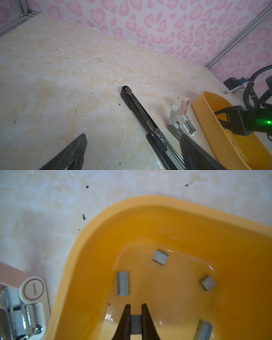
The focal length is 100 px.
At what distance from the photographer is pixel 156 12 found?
0.505m

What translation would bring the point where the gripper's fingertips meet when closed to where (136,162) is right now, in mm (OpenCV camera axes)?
(10, 103, 108)

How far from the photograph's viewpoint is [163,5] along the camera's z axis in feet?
1.598

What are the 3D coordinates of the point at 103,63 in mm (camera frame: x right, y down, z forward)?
(-108, -75, 358)

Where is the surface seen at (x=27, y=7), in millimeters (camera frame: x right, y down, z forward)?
(-451, -314, 410)

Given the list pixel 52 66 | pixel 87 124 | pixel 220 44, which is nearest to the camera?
pixel 87 124

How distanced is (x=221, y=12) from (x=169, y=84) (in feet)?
1.749

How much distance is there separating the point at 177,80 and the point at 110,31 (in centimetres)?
44.0

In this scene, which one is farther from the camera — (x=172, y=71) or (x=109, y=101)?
(x=172, y=71)

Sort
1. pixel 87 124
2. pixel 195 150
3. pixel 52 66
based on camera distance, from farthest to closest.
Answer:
pixel 52 66
pixel 87 124
pixel 195 150

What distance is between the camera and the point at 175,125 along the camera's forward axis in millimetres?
272

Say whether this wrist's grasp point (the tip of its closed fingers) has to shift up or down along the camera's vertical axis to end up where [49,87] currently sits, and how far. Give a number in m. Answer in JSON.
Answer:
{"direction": "up", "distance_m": 0.044}

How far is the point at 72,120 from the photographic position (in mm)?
206

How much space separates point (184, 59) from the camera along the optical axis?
29.32 inches

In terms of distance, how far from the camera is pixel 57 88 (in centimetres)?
23.7

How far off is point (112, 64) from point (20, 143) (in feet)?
0.955

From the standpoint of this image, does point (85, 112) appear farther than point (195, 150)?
Yes

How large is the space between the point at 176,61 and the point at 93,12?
54.6cm

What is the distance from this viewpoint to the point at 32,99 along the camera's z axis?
0.204m

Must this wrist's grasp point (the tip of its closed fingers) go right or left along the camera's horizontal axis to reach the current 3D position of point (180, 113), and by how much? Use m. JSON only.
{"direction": "right", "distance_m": 0.158}

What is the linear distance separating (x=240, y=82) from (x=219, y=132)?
0.490 feet

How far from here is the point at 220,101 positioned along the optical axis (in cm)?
39.1

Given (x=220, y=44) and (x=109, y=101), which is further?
(x=220, y=44)

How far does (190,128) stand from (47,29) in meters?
0.594

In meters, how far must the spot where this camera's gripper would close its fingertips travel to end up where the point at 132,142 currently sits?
0.149

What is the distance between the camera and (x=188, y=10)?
51.7cm

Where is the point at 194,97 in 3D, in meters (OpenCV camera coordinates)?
(0.291, 0.054, 0.443)
